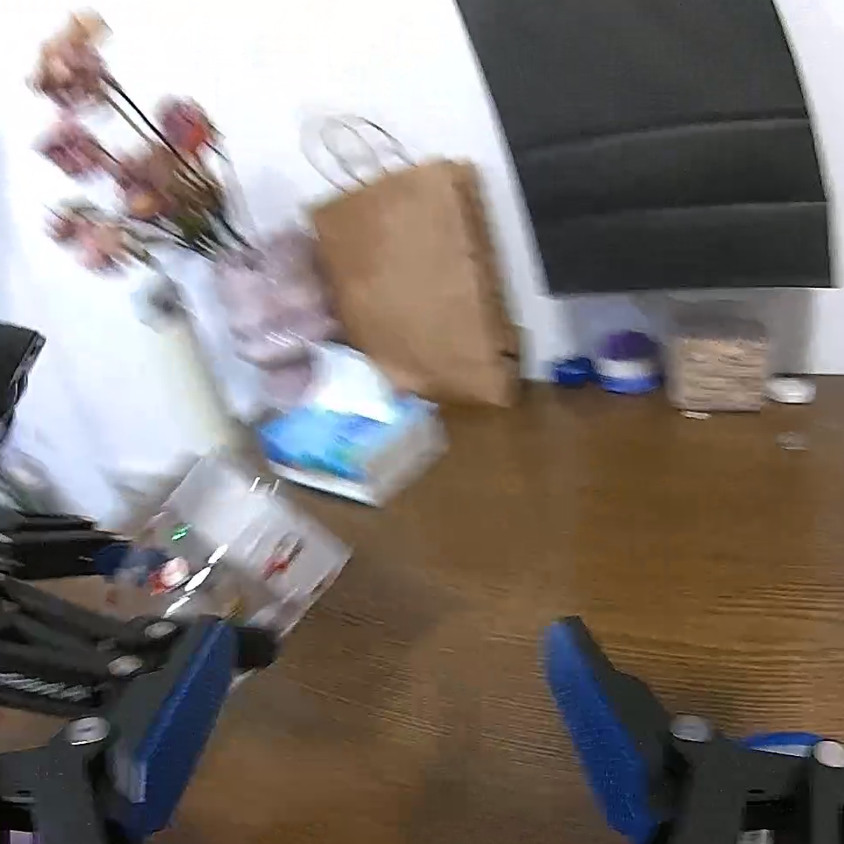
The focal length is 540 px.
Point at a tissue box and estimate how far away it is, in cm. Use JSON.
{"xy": [346, 455], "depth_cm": 43.5}
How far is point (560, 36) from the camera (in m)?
0.281
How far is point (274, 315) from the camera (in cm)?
58.8
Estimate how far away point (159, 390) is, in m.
0.982
